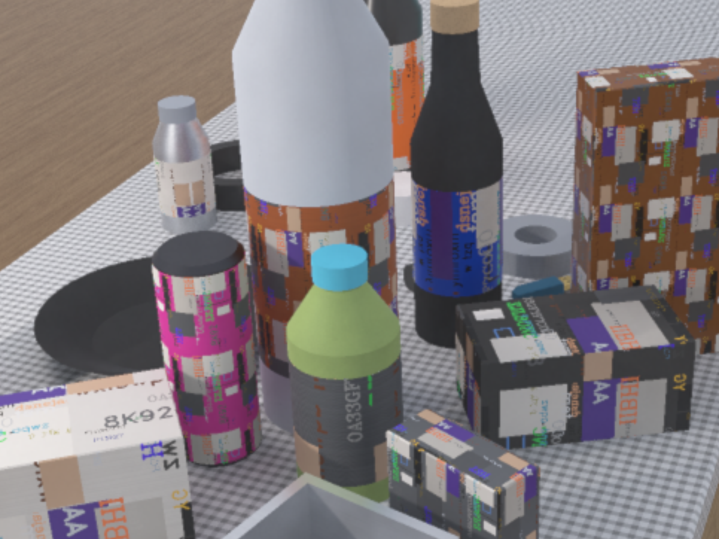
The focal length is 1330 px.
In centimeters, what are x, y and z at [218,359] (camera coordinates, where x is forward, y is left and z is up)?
(74.8, 8.0, -5.1)

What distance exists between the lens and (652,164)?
2.648 feet

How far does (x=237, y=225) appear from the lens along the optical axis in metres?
1.085

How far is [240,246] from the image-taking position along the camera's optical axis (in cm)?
74.7

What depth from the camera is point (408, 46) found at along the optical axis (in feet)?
3.576

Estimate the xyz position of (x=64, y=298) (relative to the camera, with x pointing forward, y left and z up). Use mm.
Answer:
(943, 211, -21)

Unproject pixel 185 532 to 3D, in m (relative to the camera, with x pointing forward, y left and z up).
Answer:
(0.713, 0.094, -0.142)

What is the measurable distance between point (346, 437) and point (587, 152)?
0.235 meters

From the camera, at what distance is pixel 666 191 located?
81.7 cm

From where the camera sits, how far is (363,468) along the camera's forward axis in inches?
28.88

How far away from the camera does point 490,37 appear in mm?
1499

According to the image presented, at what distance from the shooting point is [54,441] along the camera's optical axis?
68.7 cm

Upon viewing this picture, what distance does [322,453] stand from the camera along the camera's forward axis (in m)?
0.732
